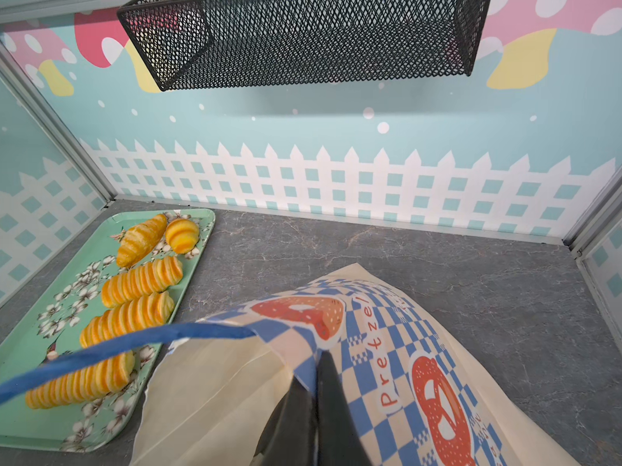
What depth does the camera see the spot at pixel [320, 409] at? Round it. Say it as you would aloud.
Three inches.

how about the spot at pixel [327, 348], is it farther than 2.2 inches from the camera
Yes.

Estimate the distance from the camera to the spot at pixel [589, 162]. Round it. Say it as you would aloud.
Sixteen inches.

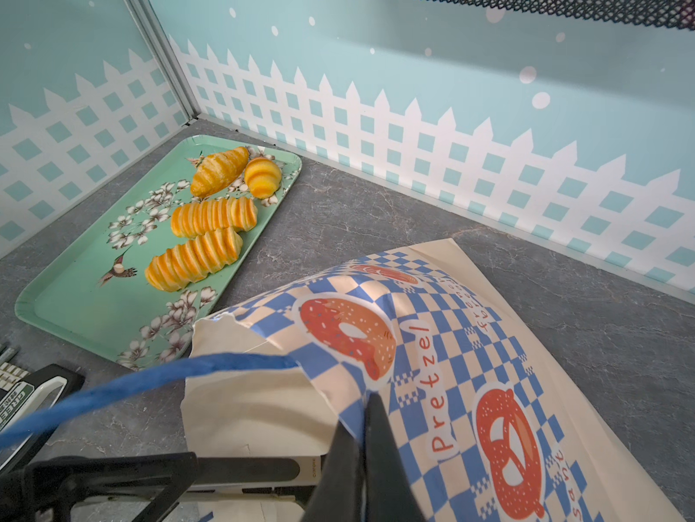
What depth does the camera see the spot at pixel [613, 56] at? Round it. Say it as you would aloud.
Twelve inches.

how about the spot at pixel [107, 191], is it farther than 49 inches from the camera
No.

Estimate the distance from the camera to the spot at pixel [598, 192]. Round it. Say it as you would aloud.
Sixteen inches.

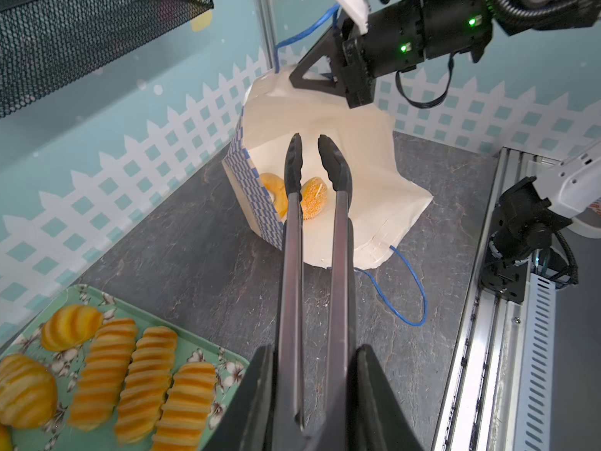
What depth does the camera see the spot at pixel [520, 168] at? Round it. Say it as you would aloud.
Twenty-four inches.

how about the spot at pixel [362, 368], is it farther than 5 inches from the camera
No.

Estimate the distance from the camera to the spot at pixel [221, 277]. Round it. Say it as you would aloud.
Twenty-one inches.

